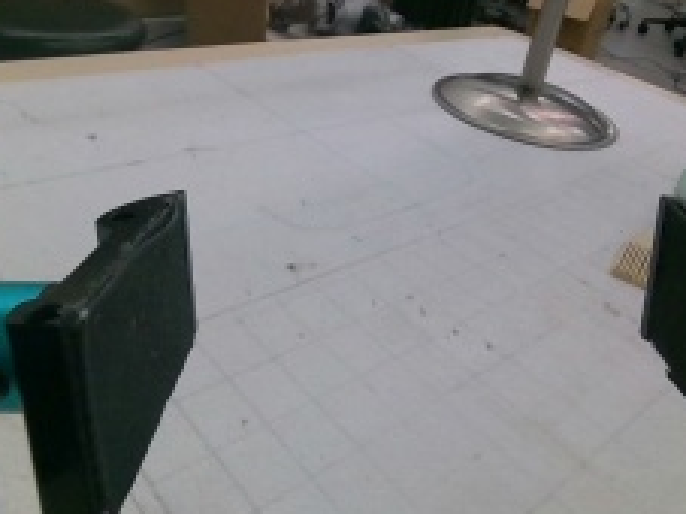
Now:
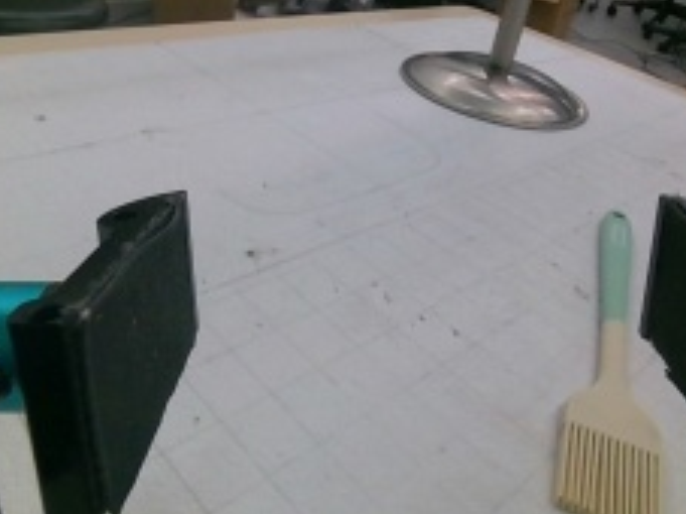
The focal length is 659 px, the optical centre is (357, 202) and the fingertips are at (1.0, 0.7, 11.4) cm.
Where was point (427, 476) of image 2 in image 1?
[462, 480]
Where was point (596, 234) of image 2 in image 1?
[626, 252]
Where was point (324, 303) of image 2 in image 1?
[362, 316]
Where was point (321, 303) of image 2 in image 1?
[359, 315]
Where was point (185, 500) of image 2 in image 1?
[236, 496]
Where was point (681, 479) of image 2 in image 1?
out of view
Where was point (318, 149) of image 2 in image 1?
[354, 168]
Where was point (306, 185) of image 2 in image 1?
[343, 203]
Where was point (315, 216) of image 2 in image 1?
[352, 232]
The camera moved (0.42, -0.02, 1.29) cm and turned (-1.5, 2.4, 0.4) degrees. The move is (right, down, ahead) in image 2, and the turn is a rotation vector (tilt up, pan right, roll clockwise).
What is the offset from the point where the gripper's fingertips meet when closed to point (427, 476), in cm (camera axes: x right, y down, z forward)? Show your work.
In image 1: (462, 480)
Lens distortion: small
With the camera's turn undone = (462, 480) rotated by (1.5, -2.4, -0.4) degrees = (435, 458)
Parallax in y = 458 − 476 = -18 px
Pixels from centre = 458 − 202 = 256 px
Depth = (focal length × move down − pixels from centre × move ahead) ÷ parallax = (659 × (-0.02) − 256 × 1.29) ÷ (-18) = (-13.18 − 330.24) ÷ (-18) = -343.42 ÷ (-18) = 19.1 cm
Right of the camera = (x − centre x) × depth ÷ focal length = (427 − 357) × 19.1 ÷ 659 = 2.0 cm
Down from the camera = (y − centre y) × depth ÷ focal length = (476 − 202) × 19.1 ÷ 659 = 7.9 cm
Offset = (right, down, depth) − fingertips = (2.0, 7.9, 19.1) − (1.0, 0.7, 11.4) = (1.0, 7.2, 7.7) cm
Is that point where the fingertips would close? no
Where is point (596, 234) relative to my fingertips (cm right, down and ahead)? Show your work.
In image 1: (626, 252)
Lens distortion: small
With the camera's turn undone = (626, 252) rotated by (1.5, -2.4, -0.4) degrees = (594, 232)
Parallax in x = 594 − 596 = -2 px, too small to triangulate
Estimated depth ≈ 34.7 cm
Right of the camera = (x − centre x) × depth ÷ focal length = (596 − 357) × 34.7 ÷ 659 = 12.6 cm
Down from the camera = (y − centre y) × depth ÷ focal length = (234 − 202) × 34.7 ÷ 659 = 1.7 cm
Offset = (right, down, depth) − fingertips = (12.6, 1.7, 34.7) − (1.0, 0.7, 11.4) = (11.6, 1.0, 23.3) cm
Is that point where the fingertips would close? no
